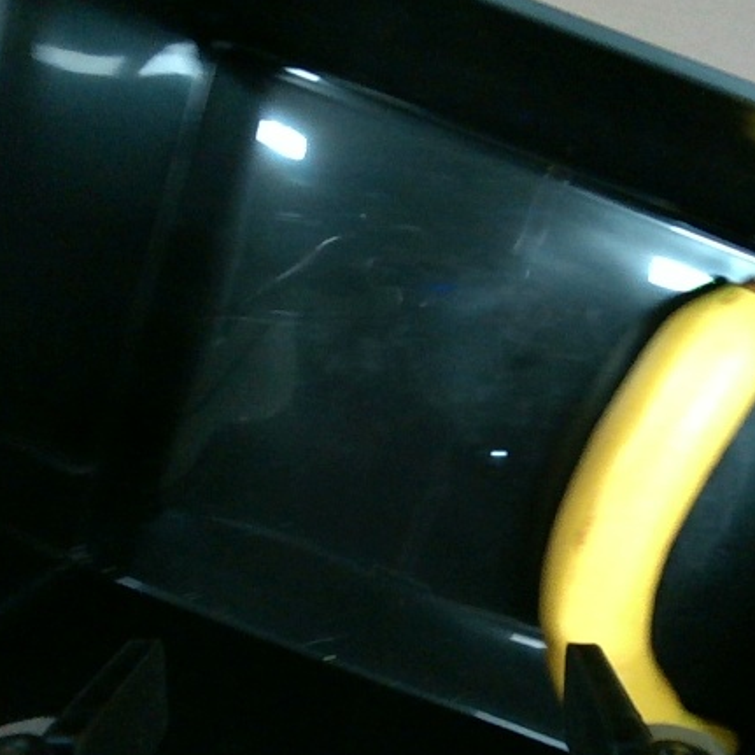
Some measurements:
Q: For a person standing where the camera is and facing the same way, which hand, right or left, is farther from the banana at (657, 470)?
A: Left
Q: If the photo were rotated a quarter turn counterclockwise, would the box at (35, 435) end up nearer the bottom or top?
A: Bottom
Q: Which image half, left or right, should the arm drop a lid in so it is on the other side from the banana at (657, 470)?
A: Left
